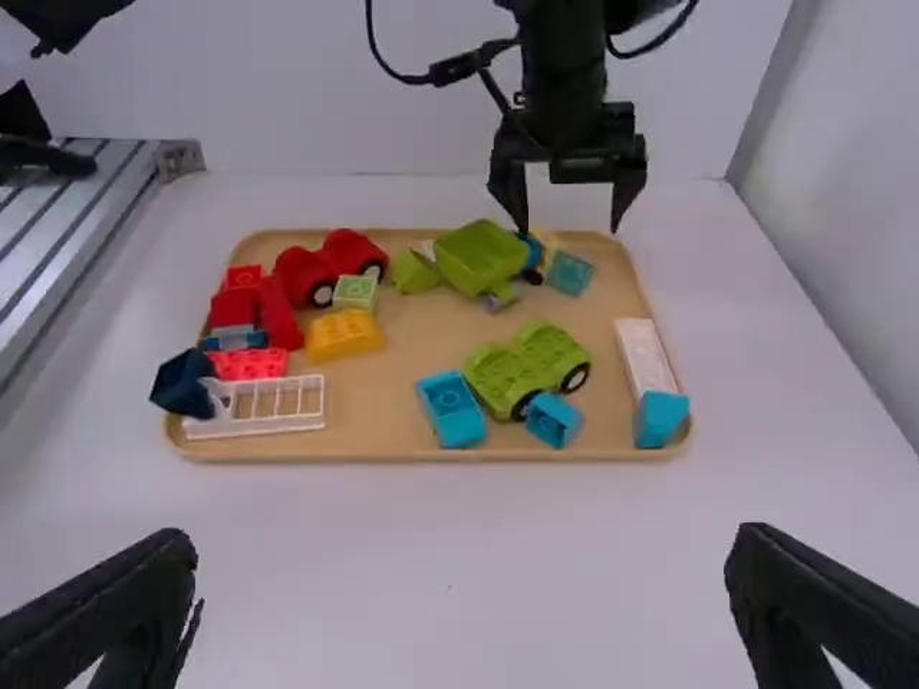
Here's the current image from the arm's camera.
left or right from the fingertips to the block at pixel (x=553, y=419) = right
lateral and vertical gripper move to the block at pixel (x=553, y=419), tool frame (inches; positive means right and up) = (2.4, -5.5)
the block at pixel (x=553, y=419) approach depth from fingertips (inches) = 10.2
